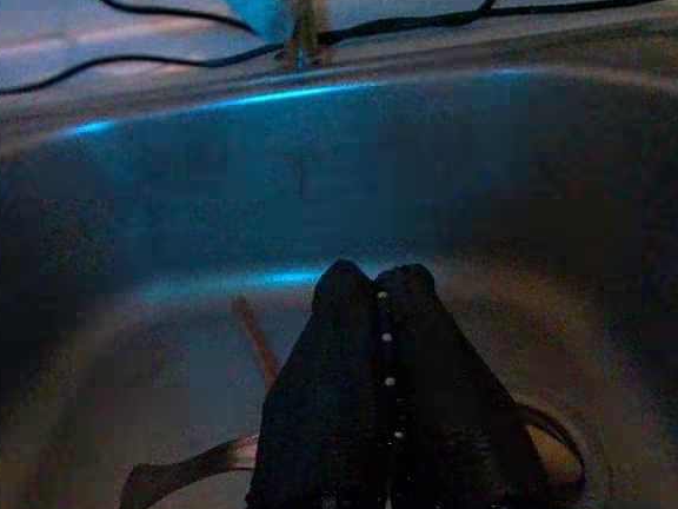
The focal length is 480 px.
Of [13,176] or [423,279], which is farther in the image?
[13,176]

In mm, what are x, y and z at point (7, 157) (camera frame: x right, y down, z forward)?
(-222, -65, 310)

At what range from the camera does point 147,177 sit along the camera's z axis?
338mm

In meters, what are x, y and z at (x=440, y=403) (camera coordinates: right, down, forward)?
(0.014, 0.020, 0.063)

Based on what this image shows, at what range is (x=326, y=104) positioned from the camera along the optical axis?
0.998 feet

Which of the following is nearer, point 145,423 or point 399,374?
point 399,374

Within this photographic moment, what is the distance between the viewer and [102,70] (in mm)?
378

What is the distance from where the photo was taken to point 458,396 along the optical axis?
0.06 meters

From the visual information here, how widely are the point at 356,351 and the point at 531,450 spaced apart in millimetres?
27

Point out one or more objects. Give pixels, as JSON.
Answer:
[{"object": "silver utensil handle", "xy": [186, 480]}]

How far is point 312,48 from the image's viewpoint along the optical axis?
353mm

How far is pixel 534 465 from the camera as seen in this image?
0.06m

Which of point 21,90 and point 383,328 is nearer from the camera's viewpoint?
point 383,328

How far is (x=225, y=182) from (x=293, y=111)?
7.4 cm

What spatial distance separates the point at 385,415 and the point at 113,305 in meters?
0.37

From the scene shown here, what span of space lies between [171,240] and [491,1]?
12.02 inches

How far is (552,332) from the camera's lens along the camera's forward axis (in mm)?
324

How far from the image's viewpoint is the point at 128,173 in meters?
0.34
